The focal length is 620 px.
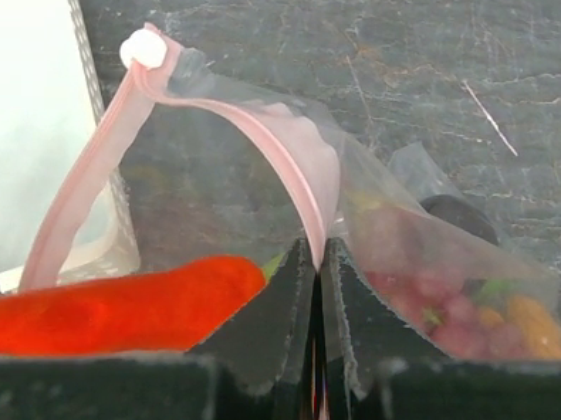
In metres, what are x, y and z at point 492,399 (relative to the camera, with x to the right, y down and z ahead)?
(0.011, 0.010, 0.033)

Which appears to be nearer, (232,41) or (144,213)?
(144,213)

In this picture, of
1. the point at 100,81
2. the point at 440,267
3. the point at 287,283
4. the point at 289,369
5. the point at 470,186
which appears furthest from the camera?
the point at 100,81

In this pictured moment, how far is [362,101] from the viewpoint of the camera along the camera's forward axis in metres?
0.44

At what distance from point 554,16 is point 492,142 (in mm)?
127

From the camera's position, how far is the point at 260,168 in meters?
0.43

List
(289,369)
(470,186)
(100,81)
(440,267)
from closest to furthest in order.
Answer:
(289,369)
(440,267)
(470,186)
(100,81)

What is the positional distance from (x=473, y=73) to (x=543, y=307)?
178 millimetres

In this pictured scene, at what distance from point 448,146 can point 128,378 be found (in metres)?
0.41

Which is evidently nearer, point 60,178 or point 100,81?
point 60,178

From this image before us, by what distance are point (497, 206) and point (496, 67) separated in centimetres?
11.2

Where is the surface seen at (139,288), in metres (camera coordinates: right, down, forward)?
(-0.049, 0.028, 0.224)

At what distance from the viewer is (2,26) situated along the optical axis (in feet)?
1.57

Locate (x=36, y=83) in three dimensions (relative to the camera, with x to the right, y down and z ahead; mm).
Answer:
(-178, -94, 458)

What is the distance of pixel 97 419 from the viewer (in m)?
0.03

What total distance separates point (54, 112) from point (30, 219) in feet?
0.27

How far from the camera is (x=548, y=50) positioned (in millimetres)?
448

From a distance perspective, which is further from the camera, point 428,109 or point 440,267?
point 428,109

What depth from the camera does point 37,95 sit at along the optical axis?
1.490ft

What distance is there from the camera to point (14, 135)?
17.48 inches

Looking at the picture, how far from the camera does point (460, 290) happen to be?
1.238ft

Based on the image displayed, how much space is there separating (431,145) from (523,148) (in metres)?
0.07

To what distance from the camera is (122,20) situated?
478mm
